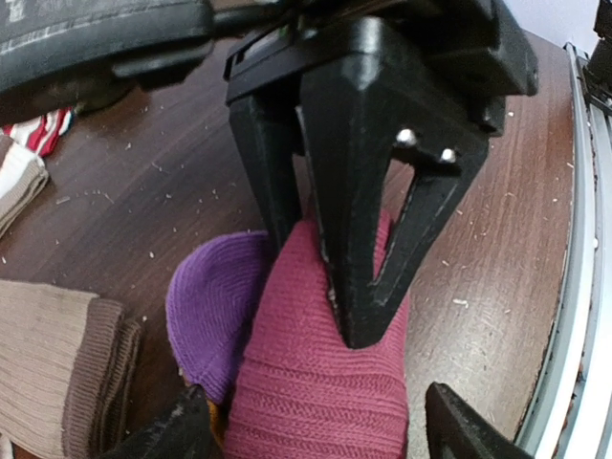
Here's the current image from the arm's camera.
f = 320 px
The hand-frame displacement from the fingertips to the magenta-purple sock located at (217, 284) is 3.7 cm left, 2.4 cm up and 3.3 cm forward.
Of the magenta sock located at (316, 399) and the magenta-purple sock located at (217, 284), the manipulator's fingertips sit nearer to the magenta sock.
